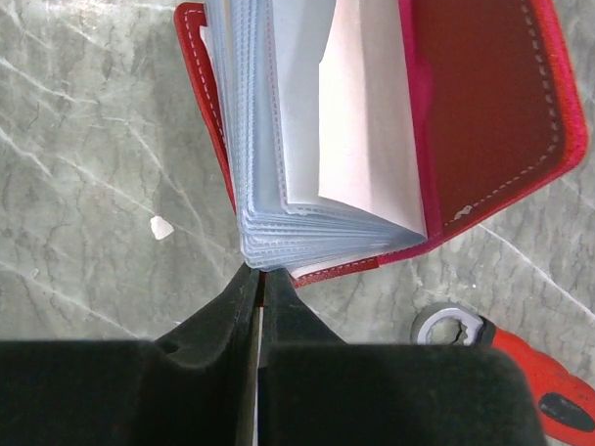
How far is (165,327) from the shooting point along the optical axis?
7.31 inches

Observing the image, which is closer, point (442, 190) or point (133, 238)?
point (442, 190)

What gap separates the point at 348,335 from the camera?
20.3cm

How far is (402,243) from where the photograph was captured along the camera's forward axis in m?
0.117

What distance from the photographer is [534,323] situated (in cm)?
22.0

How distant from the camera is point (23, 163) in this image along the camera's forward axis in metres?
0.159

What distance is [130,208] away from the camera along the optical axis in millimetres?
171

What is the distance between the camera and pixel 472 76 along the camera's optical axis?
0.297ft

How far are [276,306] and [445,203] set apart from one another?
0.154 feet

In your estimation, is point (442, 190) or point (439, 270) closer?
point (442, 190)

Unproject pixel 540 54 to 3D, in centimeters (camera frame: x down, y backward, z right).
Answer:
(-2.9, -7.5, 4.2)

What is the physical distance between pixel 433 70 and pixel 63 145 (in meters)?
0.137

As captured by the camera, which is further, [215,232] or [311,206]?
[215,232]

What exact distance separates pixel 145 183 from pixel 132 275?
0.131 ft

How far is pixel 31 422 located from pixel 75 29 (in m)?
0.163

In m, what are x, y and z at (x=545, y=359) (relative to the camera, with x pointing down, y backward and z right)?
(0.067, -0.212, 0.121)

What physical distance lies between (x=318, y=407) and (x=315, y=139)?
0.255 ft

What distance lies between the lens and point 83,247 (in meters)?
0.171

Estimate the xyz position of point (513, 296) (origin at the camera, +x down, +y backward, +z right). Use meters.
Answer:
(0.037, -0.214, 0.107)

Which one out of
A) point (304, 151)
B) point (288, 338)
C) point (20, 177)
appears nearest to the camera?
point (288, 338)

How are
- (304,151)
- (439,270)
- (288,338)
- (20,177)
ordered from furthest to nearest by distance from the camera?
(439,270)
(20,177)
(304,151)
(288,338)

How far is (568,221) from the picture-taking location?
0.687ft

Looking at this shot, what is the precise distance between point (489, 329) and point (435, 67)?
144 mm
